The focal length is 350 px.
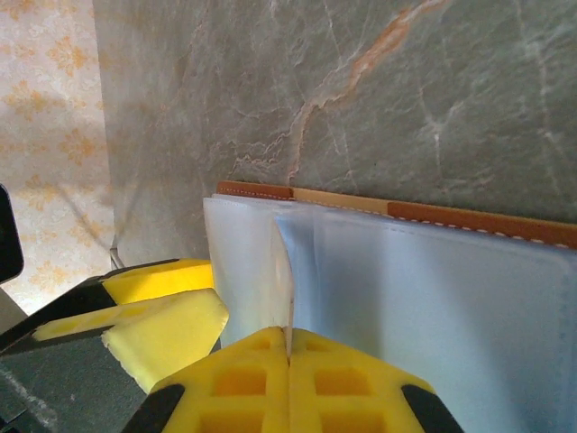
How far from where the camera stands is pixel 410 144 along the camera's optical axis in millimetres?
80

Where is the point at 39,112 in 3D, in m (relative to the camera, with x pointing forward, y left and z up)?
(0.543, 0.393, 0.157)

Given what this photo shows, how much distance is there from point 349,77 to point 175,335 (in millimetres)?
98

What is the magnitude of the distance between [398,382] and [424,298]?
0.061 ft

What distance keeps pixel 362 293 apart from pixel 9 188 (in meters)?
0.638

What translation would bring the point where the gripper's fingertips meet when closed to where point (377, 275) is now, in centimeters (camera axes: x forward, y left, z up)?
(-0.8, -2.0, 2.0)

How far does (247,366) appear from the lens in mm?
71

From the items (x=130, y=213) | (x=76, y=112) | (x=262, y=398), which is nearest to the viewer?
(x=262, y=398)

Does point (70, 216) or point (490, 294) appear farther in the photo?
point (70, 216)

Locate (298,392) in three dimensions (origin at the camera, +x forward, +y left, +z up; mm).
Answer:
(61, -1, -31)

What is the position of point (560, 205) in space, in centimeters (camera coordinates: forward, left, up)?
(5.7, -4.4, 0.1)

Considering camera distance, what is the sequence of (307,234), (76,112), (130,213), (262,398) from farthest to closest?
(76,112), (130,213), (307,234), (262,398)

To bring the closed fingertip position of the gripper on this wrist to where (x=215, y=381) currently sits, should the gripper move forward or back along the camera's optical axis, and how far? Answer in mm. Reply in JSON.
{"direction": "back", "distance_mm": 25}

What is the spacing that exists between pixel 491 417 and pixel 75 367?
0.113 meters

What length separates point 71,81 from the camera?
56.0cm

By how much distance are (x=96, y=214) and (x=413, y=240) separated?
25.50 inches

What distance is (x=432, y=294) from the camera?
7.2cm

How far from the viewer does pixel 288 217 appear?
11.2 centimetres

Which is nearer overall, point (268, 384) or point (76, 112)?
point (268, 384)

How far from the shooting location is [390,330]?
0.084 meters

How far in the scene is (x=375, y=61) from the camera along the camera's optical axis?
86 millimetres

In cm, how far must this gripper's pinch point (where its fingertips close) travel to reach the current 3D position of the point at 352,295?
2.1

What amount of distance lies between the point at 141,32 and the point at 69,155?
15.35 inches

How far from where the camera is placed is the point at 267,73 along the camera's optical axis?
0.417ft

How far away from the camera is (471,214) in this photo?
0.069 metres

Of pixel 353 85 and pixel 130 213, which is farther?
pixel 130 213

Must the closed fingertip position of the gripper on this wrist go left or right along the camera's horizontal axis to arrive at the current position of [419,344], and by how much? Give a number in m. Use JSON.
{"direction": "right", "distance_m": 0.028}
